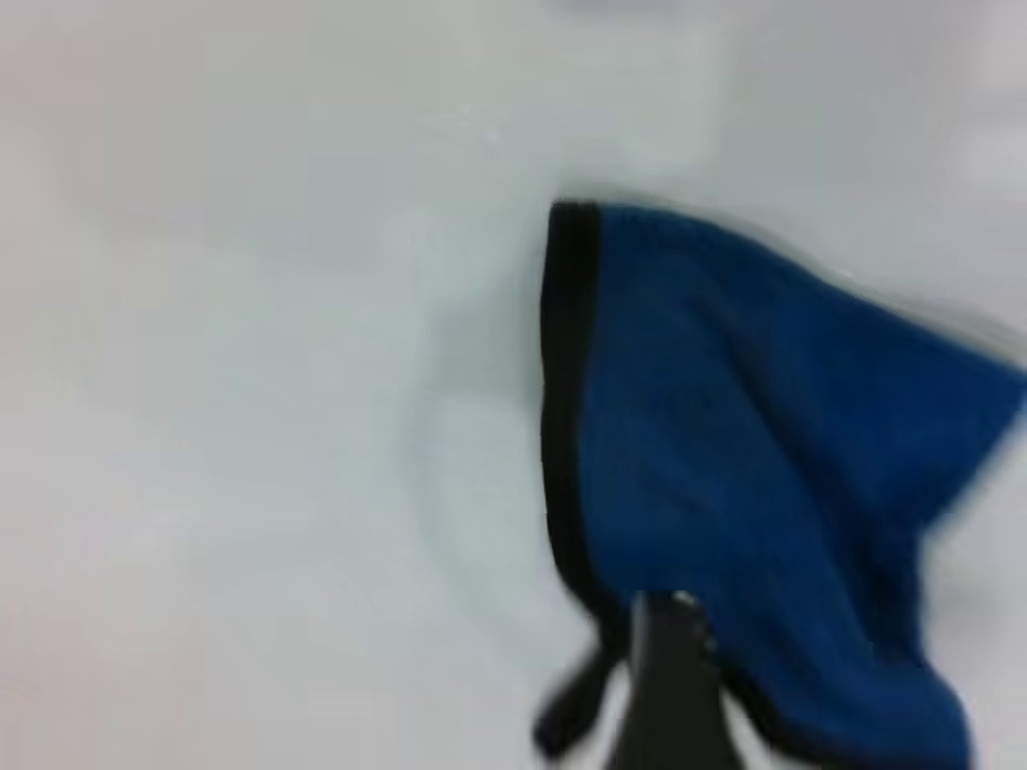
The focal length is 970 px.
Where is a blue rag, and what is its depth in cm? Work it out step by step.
Location: (761, 437)
Opposite edges: (544, 478), (953, 496)
Size in the image = sqrt((953 - 544)**2 + (496 - 478)**2) = 409 px
Physical size ~ 9.4 cm
Distance from the camera = focal length * physical size / size in the image = 970 * 9.4 / 409 = 22.3 cm
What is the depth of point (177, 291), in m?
0.21
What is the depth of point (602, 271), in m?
0.21
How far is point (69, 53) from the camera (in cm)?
19.1
